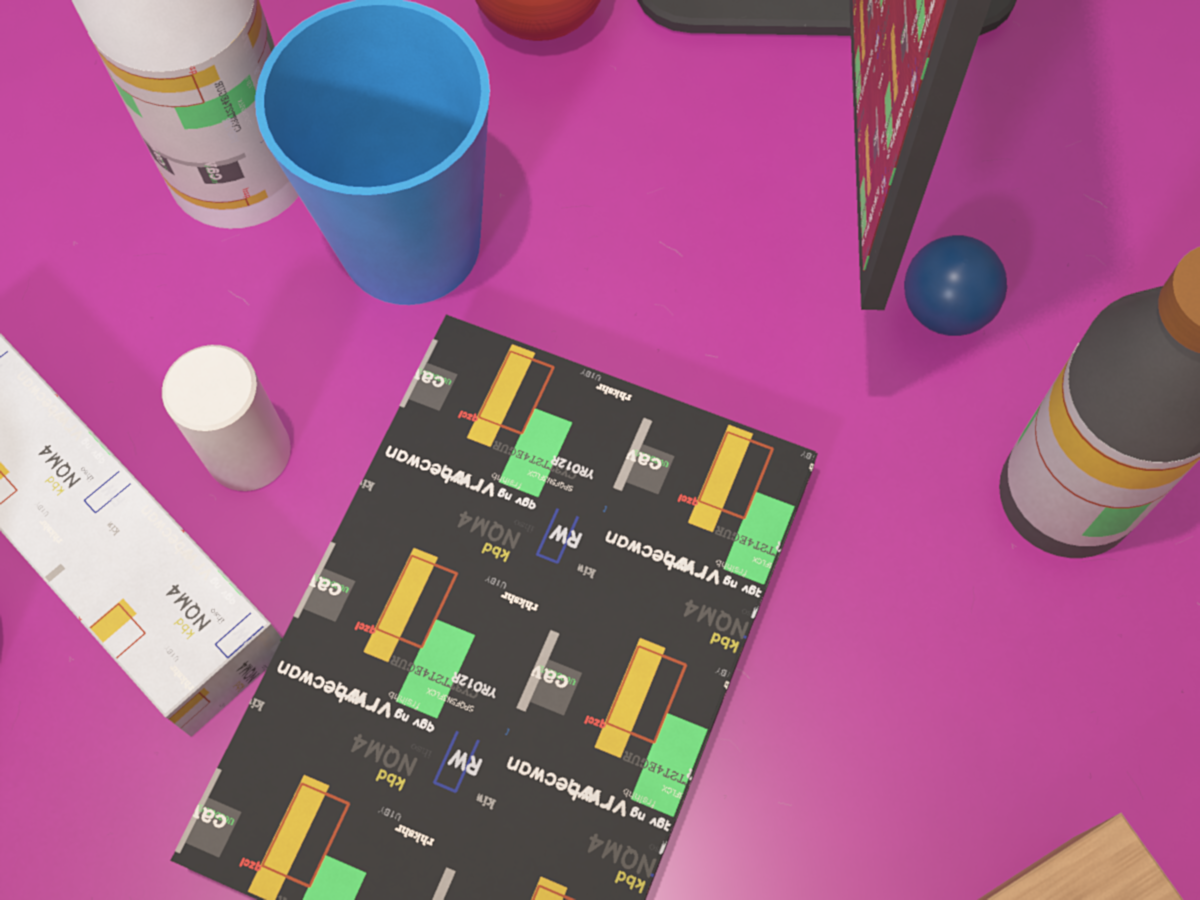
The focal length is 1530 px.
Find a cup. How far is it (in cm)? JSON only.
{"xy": [384, 129], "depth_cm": 61.2}
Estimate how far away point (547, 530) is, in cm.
56.5
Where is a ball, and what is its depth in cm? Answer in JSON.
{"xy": [955, 285], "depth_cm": 58.5}
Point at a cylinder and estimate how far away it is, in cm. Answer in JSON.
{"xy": [227, 417], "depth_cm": 54.0}
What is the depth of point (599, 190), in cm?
64.6
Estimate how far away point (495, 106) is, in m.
0.66
